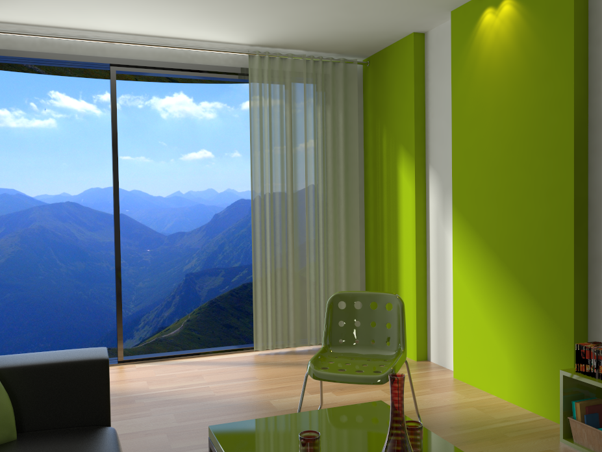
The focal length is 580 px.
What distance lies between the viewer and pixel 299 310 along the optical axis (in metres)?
5.10

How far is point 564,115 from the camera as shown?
317 cm

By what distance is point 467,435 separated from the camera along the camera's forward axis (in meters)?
3.10

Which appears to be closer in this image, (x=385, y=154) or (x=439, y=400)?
(x=439, y=400)

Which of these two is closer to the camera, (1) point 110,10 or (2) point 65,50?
(1) point 110,10

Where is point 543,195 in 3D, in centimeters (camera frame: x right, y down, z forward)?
(140, -18, 332)

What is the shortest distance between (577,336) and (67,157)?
925 cm

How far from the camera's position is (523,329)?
3492mm

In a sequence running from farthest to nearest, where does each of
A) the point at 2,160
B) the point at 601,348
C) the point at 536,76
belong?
the point at 2,160
the point at 536,76
the point at 601,348

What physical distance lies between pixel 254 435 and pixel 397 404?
2.70 feet

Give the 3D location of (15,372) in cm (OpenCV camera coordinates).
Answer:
(-115, 59, 231)

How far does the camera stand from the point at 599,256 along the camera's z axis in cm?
309

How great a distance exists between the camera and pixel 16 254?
988 cm

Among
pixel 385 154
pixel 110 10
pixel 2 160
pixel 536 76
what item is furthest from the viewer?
pixel 2 160

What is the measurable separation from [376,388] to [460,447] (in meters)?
1.06

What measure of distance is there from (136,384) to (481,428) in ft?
7.81

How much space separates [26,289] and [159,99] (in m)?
4.12

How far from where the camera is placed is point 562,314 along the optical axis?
3205 millimetres

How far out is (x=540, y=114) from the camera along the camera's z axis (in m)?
3.33

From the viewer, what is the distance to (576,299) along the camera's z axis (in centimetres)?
313

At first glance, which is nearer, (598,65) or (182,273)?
(598,65)

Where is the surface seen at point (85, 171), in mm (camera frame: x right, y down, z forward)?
(-3870, -985, 10366)

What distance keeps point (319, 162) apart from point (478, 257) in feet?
5.97
